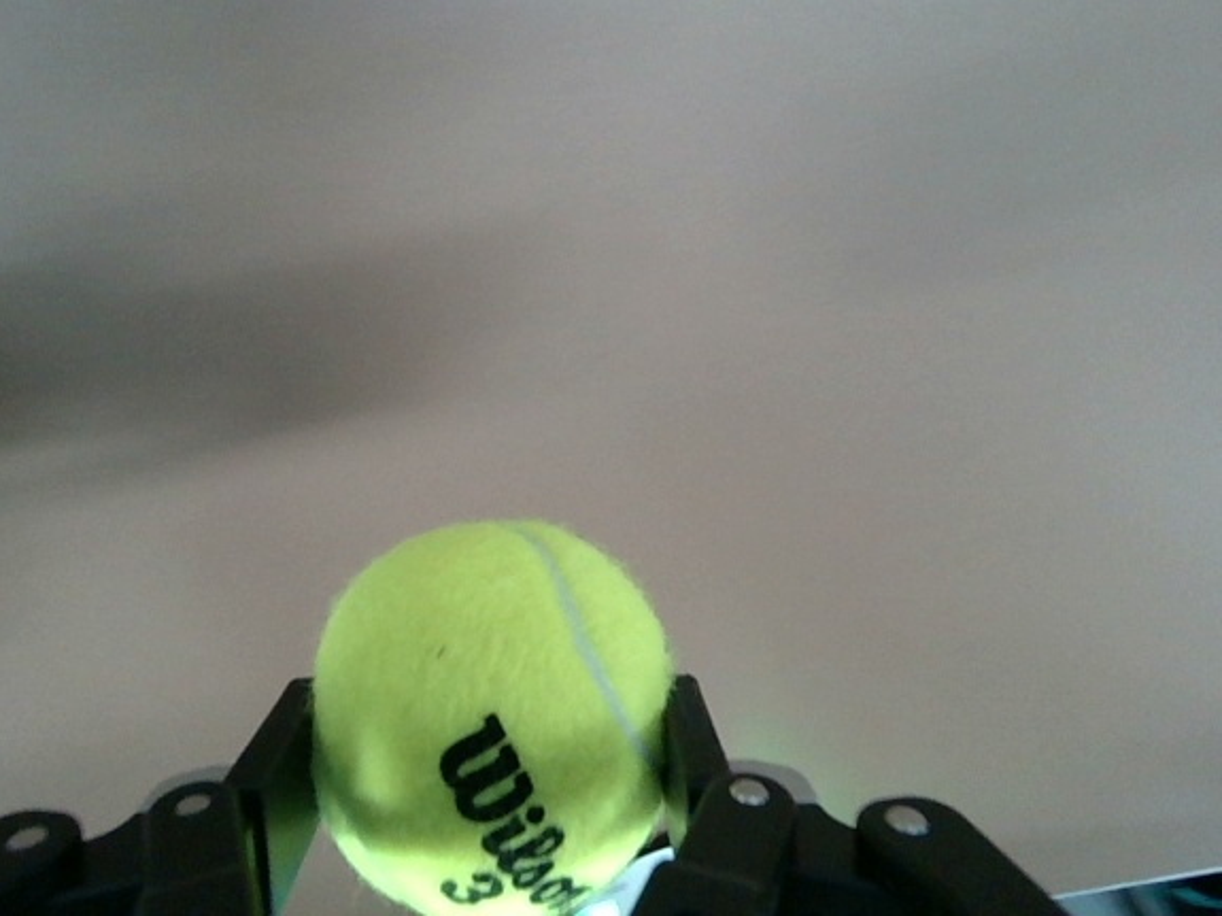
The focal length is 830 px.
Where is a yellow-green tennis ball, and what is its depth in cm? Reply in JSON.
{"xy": [496, 670], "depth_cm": 11.7}
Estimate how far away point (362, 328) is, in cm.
34.2
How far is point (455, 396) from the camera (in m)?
0.365
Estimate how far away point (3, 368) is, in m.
0.337
